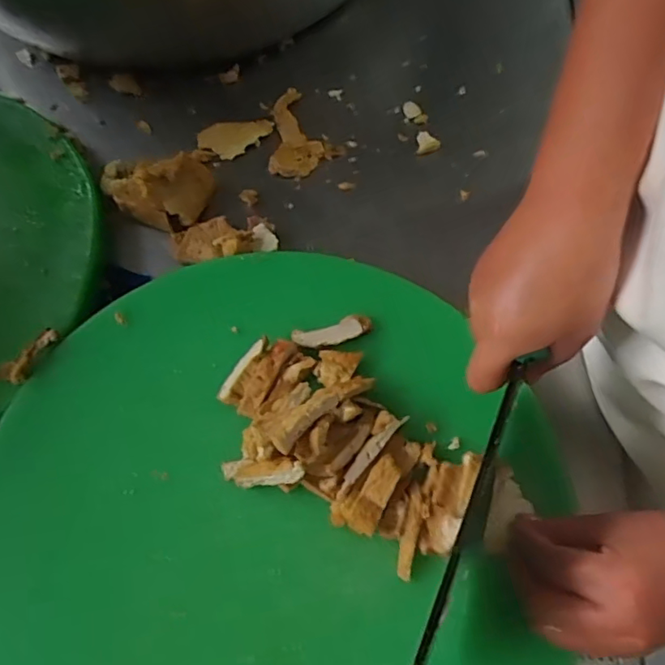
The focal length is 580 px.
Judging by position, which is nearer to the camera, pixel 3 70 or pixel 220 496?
pixel 220 496

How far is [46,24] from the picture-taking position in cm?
58.9

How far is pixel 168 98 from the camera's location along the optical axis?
626 mm

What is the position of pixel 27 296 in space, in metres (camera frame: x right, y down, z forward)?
(-0.252, -0.030, 0.477)

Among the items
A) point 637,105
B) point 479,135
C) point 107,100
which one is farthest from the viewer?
point 107,100

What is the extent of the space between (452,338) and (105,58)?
1.617 ft

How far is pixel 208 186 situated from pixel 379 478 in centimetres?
31.6

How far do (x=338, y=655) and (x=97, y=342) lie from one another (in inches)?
10.82

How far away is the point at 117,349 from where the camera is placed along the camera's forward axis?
17.06 inches

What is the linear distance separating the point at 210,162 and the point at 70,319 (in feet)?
0.662

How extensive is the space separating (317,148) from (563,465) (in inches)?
14.02

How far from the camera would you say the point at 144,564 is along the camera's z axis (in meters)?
0.377

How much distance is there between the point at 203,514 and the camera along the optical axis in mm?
386

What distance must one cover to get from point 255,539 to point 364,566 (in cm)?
7.3

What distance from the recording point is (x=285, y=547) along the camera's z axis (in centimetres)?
37.8

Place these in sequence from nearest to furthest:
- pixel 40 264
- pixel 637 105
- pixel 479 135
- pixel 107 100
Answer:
1. pixel 637 105
2. pixel 40 264
3. pixel 479 135
4. pixel 107 100

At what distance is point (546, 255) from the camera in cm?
29.7

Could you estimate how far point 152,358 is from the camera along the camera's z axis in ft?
1.414

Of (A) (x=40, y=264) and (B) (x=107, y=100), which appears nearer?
(A) (x=40, y=264)

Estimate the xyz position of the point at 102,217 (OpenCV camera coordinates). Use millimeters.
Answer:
(-204, -102, 513)

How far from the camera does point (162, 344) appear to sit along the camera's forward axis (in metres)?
0.434

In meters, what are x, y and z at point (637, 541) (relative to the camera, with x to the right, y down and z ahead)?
(0.163, 0.111, 0.308)

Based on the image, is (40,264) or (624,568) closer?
(624,568)
